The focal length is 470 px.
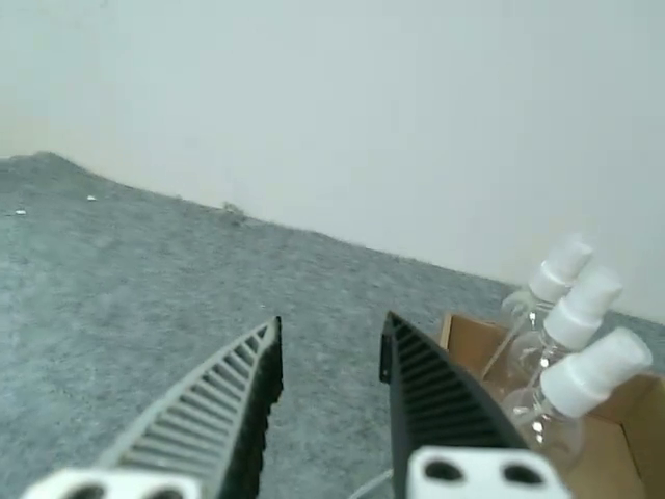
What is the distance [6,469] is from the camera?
243 millimetres

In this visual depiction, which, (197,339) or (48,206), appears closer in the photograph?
(197,339)

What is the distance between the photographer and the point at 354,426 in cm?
29.4

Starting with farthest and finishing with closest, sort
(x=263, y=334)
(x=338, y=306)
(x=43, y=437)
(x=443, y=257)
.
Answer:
(x=443, y=257) > (x=338, y=306) > (x=43, y=437) > (x=263, y=334)

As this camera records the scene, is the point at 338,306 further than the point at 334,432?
Yes

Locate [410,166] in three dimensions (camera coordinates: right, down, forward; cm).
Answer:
(8.4, -9.0, 48.8)

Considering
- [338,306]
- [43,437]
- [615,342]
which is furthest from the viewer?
[338,306]

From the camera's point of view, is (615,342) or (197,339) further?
(197,339)

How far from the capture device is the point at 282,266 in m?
0.410

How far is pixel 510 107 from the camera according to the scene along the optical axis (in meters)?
0.431

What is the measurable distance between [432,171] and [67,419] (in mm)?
379

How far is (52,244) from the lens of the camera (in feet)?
1.276

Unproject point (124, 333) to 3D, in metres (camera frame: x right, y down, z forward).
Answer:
(-0.143, 0.055, 0.326)

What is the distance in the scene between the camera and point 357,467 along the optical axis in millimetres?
273

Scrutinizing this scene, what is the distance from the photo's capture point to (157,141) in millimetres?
556

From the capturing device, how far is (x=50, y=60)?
53.7cm

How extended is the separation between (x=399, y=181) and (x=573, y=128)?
0.167 metres

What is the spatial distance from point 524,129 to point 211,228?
30.6 centimetres

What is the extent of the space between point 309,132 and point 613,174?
297 mm

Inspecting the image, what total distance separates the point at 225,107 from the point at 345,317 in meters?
0.280

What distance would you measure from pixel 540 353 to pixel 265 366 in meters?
0.191

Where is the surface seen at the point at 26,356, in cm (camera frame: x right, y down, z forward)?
(-19.4, 6.6, 30.0)

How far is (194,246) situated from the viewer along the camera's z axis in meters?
0.415
